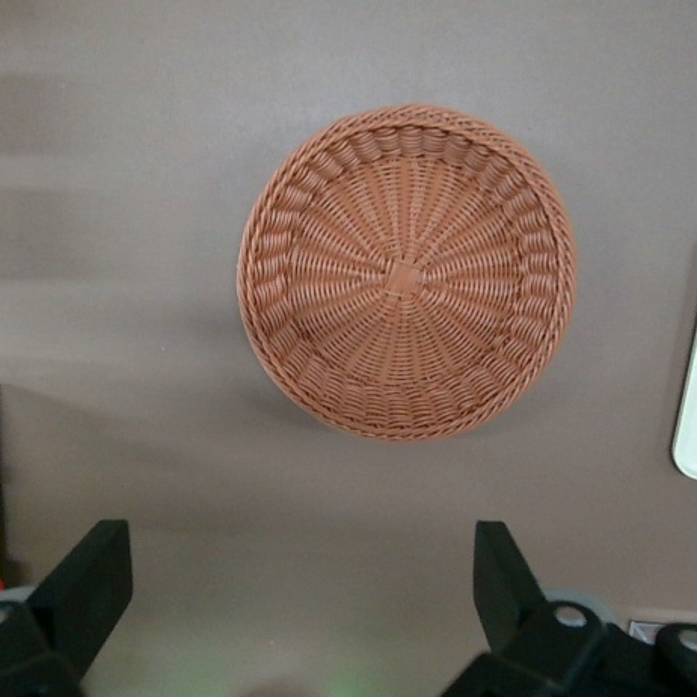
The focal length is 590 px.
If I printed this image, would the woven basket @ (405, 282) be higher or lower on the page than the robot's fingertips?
Higher.

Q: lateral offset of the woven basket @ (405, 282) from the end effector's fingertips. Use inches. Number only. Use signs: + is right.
2.6

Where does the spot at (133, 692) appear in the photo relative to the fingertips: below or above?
Below.

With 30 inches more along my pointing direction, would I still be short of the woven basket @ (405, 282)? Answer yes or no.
No.

